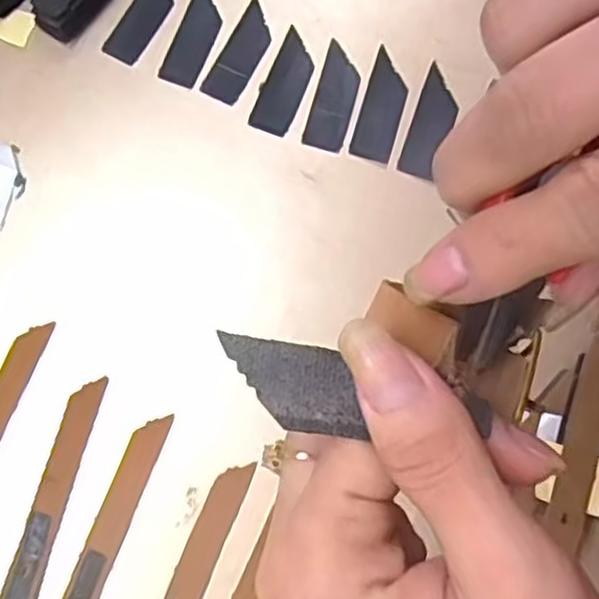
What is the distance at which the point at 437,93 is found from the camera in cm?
41.5

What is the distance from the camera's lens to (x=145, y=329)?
0.383 meters

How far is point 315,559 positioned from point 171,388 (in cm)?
23.6

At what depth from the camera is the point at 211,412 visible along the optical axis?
376mm

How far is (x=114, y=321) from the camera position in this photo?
1.258 ft

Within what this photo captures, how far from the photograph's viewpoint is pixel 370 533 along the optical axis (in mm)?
157

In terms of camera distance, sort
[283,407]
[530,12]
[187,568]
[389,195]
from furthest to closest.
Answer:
[389,195]
[187,568]
[283,407]
[530,12]

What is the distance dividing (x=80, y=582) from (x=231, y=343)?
23.9cm

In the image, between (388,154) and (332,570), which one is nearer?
(332,570)

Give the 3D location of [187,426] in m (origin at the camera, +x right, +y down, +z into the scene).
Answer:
(-0.058, 0.065, 0.375)

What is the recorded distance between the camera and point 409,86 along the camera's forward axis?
41.7cm

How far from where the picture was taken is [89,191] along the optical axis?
0.403m

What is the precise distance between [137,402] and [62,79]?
0.642ft

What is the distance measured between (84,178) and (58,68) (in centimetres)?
7.3

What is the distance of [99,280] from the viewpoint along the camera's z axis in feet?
1.276

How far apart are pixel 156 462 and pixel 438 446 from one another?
247 millimetres

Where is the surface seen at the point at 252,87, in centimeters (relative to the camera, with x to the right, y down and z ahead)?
(-2.7, -12.3, 41.7)

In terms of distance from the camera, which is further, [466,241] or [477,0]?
[477,0]

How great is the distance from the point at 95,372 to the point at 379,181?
0.605 ft

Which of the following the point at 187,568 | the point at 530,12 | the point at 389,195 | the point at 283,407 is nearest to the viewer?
the point at 530,12

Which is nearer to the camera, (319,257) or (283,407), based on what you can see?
(283,407)

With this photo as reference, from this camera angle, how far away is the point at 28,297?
1.266 feet

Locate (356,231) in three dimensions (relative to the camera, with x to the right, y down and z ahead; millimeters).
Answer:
(30, -37, 395)
